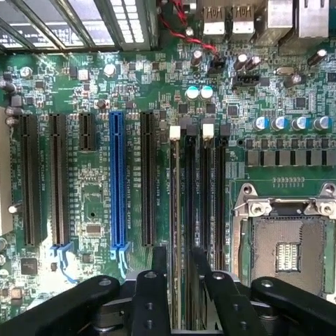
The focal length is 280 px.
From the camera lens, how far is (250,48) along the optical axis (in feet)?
0.609

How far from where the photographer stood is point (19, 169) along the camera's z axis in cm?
18.7

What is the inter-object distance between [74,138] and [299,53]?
0.161 meters

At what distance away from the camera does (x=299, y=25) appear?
6.22 inches

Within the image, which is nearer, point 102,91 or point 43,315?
point 43,315

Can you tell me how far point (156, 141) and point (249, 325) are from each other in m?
0.133

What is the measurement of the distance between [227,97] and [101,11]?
0.312ft

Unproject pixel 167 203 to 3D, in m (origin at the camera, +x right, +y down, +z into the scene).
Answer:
(0.000, 0.024, 0.190)

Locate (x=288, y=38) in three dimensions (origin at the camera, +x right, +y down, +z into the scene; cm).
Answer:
(7.3, -7.9, 17.0)

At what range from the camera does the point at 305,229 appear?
18.9 cm

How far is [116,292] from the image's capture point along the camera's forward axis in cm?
9.8

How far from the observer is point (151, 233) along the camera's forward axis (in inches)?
7.22

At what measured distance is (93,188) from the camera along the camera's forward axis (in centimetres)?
19.0

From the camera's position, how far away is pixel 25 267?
0.191 meters

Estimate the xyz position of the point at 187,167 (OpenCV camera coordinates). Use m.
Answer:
(0.013, 0.000, 0.187)

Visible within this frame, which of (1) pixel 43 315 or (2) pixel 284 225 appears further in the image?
(2) pixel 284 225

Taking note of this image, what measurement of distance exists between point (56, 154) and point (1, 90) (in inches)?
2.42

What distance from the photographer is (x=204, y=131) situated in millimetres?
170

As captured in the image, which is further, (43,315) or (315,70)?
(315,70)

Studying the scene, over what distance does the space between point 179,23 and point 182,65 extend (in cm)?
2.6

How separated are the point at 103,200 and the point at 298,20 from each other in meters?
0.163
